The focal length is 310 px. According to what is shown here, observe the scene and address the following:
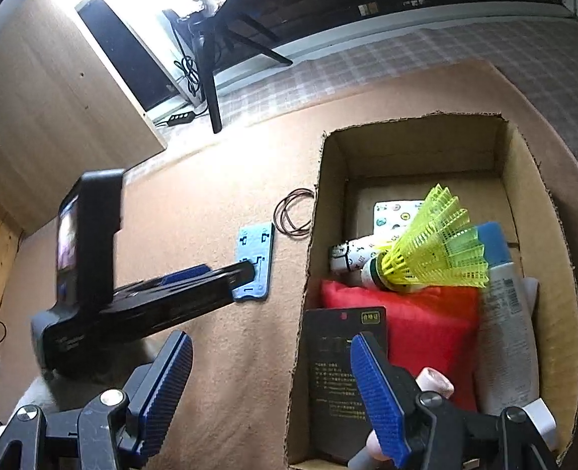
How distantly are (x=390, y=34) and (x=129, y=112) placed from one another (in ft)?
1.473

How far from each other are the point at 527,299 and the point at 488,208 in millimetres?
87

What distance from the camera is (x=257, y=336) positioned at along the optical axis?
0.245 meters

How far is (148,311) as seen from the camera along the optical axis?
16.0 centimetres

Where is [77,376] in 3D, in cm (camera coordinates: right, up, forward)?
(-11.9, -7.8, 13.3)

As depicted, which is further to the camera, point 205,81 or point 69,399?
point 205,81

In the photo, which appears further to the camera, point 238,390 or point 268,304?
point 268,304

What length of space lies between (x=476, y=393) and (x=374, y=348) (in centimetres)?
10.7

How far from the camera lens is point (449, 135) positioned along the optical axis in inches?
8.70

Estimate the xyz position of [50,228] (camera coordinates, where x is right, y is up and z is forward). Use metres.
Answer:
(-0.546, 0.025, 0.561)

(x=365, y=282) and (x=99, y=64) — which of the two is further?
(x=99, y=64)

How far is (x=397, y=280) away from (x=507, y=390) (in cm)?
9.7

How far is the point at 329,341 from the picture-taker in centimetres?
16.6

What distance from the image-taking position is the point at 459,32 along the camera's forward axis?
1.231 ft

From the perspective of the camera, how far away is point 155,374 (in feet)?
0.259

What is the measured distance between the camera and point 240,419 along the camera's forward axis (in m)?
0.211

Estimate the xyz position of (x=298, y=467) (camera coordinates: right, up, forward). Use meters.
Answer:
(0.007, -0.121, 0.129)

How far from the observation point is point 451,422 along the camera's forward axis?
5.8 cm

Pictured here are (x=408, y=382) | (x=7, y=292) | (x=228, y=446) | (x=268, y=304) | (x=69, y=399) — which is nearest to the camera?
(x=408, y=382)

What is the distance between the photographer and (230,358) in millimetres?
244

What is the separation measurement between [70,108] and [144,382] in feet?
1.759

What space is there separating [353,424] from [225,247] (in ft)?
0.698

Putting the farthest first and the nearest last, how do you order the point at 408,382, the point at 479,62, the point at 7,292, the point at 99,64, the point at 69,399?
1. the point at 7,292
2. the point at 99,64
3. the point at 479,62
4. the point at 69,399
5. the point at 408,382
